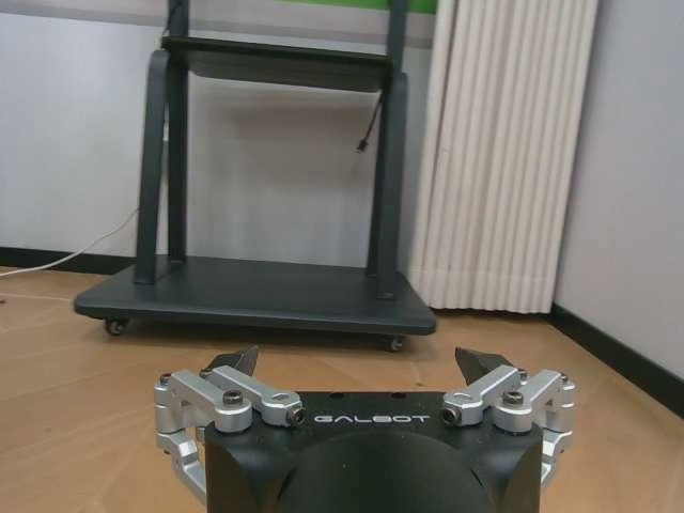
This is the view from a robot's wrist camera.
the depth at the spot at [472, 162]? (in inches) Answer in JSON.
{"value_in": 40.1}
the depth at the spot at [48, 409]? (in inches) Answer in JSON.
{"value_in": 22.7}
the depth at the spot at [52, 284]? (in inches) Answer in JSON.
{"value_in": 43.2}
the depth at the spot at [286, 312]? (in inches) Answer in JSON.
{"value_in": 31.3}
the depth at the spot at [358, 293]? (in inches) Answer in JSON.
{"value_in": 37.3}
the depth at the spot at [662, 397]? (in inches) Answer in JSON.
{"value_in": 29.3}
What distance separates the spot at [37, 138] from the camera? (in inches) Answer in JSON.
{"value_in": 45.2}
